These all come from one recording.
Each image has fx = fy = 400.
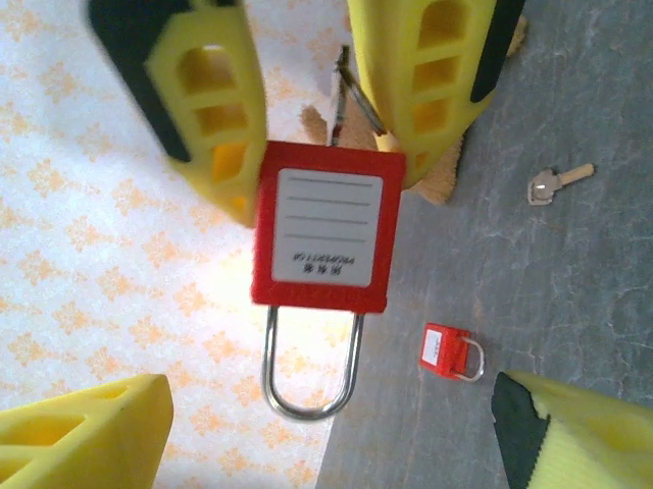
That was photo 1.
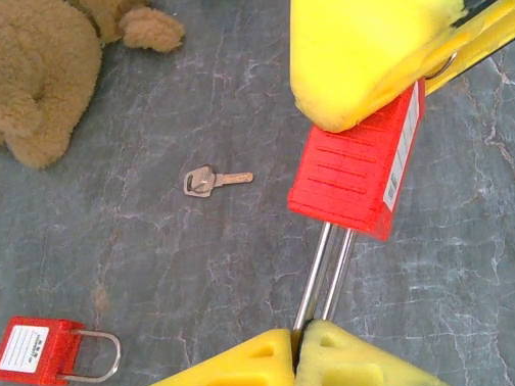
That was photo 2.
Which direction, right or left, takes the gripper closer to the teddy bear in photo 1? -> Right
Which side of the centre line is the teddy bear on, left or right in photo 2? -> Left
